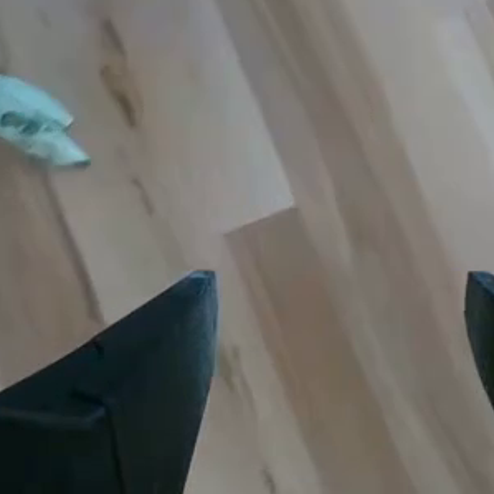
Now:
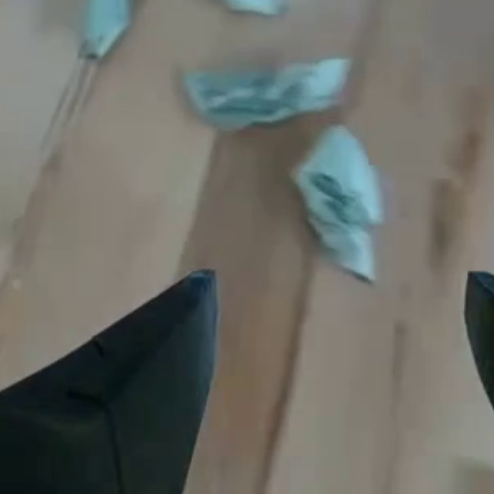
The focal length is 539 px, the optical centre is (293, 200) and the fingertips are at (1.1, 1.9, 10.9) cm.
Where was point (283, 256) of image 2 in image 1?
[25, 189]
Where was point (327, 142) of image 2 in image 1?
out of view
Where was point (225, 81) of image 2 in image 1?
out of view
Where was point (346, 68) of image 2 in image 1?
out of view
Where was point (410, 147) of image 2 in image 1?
[66, 58]
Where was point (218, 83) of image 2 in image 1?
out of view
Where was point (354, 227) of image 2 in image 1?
[45, 132]
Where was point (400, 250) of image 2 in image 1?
[101, 127]
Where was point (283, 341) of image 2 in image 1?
[59, 239]
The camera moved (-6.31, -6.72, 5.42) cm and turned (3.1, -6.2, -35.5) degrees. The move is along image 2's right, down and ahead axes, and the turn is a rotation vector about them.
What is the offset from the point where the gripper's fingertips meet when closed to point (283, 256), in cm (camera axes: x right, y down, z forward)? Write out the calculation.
In image 1: (25, 189)
Lens distortion: small
With the camera's turn undone = (25, 189) rotated by (-3.1, 6.2, 35.5) degrees = (137, 87)
Parallax in y = 87 − 256 = -169 px
Pixels from centre = 87 − 200 = -113 px
Depth = (focal length × move down − pixels from centre × move ahead) ÷ parallax = (539 × (-6.72) − (-113) × 5.42) ÷ (-169) = (-3622.08 − (-612.46)) ÷ (-169) = -3009.62 ÷ (-169) = 17.8 cm
Right of the camera = (x − centre x) × depth ÷ focal length = (283 − 293) × 17.8 ÷ 539 = -0.3 cm
Down from the camera = (y − centre y) × depth ÷ focal length = (256 − 200) × 17.8 ÷ 539 = 1.8 cm
From the fingertips = (right, down, depth) − fingertips = (-0.3, 1.8, 17.8) − (1.1, 1.9, 10.9) = (-1.4, -0.1, 6.9) cm
Between the fingers? no
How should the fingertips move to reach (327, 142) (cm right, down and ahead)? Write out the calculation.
In image 1: out of view, so can't triangulate
Depth ≈ 16.6 cm
Right of the camera = (x − centre x) × depth ÷ focal length = (327 − 293) × 16.6 ÷ 539 = 1.0 cm
Down from the camera = (y − centre y) × depth ÷ focal length = (142 − 200) × 16.6 ÷ 539 = -1.8 cm
From the fingertips = (right, down, depth) − fingertips = (1.0, -1.8, 16.6) − (1.1, 1.9, 10.9) = (-0.1, -3.7, 5.7) cm
Between the fingers? no
